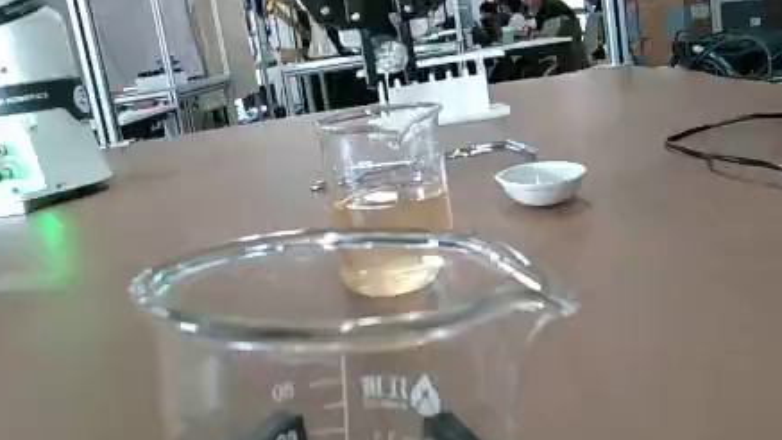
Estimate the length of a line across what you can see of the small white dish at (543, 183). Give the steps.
Physical span ~ 5.7 cm
Edge pixels: (501, 184), (580, 184)
Span in pixels = 580 - 501 = 79 px
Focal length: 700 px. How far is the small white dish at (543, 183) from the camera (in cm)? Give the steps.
Depth = focal length * physical span / span in pixels = 700 * 5.7 / 79 = 50.5 cm
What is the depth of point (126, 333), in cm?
39.5
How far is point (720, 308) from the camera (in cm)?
31.9
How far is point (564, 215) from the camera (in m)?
0.500
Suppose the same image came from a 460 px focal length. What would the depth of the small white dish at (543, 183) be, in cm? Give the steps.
Depth = focal length * physical span / span in pixels = 460 * 5.7 / 79 = 33.2 cm
